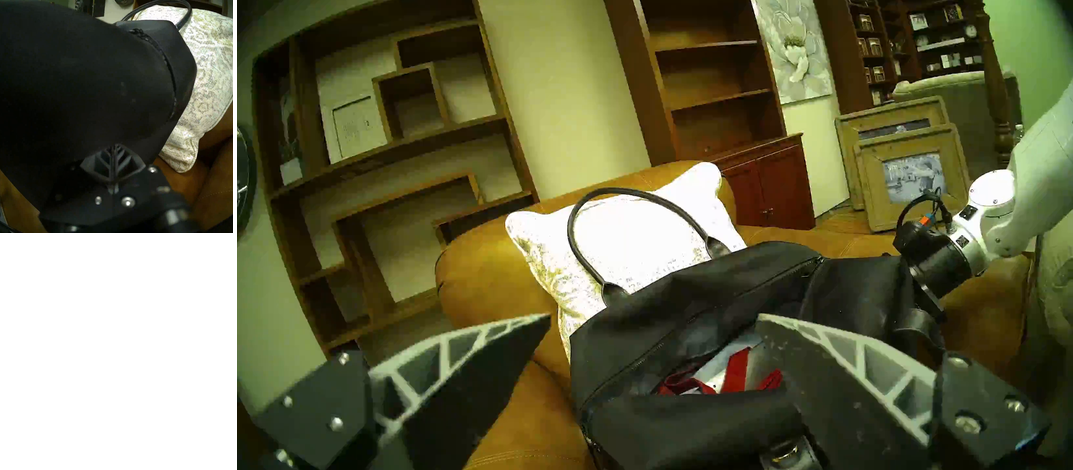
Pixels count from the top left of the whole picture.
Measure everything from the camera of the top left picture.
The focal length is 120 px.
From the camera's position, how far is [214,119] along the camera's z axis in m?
0.219

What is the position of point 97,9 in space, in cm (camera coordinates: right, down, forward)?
(-39.4, -230.6, 206.8)

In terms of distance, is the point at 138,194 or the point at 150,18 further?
the point at 150,18

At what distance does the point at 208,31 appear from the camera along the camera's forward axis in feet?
0.563

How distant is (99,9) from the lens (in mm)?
2027

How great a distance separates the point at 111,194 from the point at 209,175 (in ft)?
1.076

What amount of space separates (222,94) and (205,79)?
0.162ft

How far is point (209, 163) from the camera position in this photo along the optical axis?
349mm

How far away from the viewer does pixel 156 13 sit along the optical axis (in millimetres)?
264

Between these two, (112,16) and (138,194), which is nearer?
(138,194)

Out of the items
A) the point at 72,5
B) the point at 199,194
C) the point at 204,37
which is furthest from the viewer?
the point at 72,5

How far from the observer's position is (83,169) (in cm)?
7.6

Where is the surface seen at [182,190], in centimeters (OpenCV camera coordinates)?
(15.1, 16.9, 23.6)

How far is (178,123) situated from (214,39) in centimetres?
17.9

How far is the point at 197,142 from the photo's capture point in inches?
10.62

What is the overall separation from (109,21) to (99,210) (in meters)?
2.692

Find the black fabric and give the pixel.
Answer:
[60,81]

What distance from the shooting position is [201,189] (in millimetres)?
229
